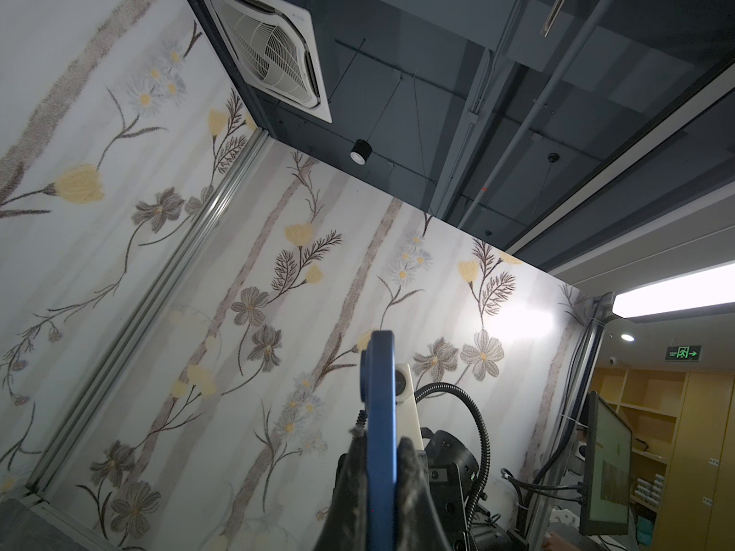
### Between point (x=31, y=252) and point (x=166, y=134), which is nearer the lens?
Should be point (x=31, y=252).

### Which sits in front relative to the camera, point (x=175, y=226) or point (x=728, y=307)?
Going with point (x=728, y=307).

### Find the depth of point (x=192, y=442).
It's about 75.4 cm away.

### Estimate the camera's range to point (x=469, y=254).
Looks like 83.1 cm.

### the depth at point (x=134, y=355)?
I'd say 80.2 cm.

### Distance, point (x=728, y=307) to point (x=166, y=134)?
Just about 107.2 cm.

